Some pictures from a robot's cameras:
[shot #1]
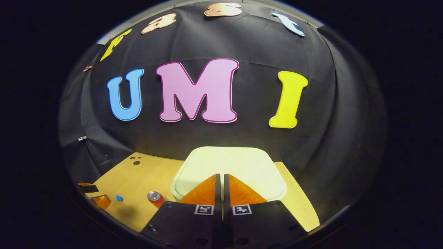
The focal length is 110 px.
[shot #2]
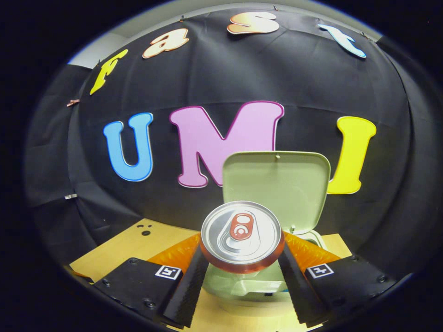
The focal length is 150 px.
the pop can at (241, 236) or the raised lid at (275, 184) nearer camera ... The pop can
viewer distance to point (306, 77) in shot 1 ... 351mm
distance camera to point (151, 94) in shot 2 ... 437mm
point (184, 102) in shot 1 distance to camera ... 434mm
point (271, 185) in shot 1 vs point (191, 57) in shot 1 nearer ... Point (271, 185) in shot 1
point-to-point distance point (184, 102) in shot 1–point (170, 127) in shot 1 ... 163mm
